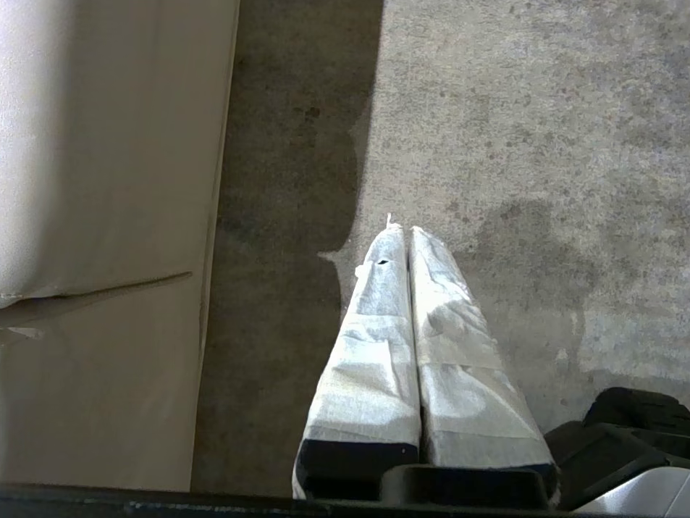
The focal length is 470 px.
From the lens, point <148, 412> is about 12.0 inches away.
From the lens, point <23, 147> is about 6.5 inches away.
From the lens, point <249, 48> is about 22.3 inches away.
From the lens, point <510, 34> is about 22.0 inches away.
